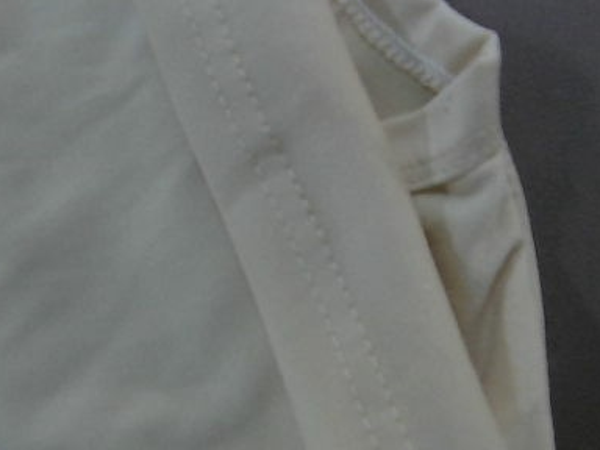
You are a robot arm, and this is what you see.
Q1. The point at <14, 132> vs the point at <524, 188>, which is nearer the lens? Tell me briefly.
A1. Should be the point at <524, 188>.

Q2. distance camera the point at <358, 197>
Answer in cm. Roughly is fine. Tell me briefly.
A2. Depth: 15 centimetres.

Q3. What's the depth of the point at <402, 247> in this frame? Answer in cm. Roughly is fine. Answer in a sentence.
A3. It's about 14 centimetres away.

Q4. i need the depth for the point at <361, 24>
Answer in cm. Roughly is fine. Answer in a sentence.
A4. The point at <361, 24> sits about 16 centimetres away.

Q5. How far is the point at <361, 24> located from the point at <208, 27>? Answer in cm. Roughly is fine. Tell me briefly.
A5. Looks like 3 centimetres.

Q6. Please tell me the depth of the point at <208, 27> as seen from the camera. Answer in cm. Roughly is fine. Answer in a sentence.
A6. I'd estimate 16 centimetres.

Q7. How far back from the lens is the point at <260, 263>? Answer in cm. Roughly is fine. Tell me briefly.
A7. About 16 centimetres from the camera.

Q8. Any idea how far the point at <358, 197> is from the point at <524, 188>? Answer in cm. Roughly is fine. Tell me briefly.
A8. Looks like 4 centimetres.

